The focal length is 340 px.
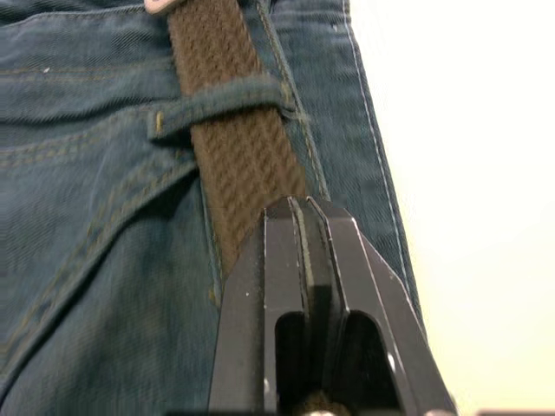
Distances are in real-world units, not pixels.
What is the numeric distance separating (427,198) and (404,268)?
1.32 inches

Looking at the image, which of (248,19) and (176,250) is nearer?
(176,250)

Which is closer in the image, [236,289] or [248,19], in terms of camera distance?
[236,289]

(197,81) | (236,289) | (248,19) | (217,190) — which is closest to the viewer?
(236,289)

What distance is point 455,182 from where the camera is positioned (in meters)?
0.127

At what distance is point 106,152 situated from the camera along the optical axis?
13.0cm

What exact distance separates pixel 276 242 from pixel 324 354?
0.022 m

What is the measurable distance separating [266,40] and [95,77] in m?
0.078

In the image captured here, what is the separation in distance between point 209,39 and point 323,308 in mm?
113

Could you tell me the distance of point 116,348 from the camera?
3.71 inches

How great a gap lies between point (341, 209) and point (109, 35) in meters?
0.149

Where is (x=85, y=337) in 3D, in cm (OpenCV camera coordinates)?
(-5.2, 3.7, 9.3)

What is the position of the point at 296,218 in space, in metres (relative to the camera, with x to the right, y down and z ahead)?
(0.005, 0.003, 0.074)

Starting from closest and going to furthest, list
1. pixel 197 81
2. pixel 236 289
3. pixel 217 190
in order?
1. pixel 236 289
2. pixel 217 190
3. pixel 197 81

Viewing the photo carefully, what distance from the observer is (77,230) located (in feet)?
0.374

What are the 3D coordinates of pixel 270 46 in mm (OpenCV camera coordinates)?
(-1, -65, 139)

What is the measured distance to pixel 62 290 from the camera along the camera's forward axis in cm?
10.2

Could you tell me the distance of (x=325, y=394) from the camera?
0.064 metres

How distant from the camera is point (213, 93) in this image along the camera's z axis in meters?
0.113

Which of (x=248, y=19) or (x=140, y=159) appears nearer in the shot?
(x=140, y=159)

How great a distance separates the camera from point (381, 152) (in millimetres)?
125

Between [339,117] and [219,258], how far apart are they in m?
0.073

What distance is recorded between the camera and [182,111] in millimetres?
111
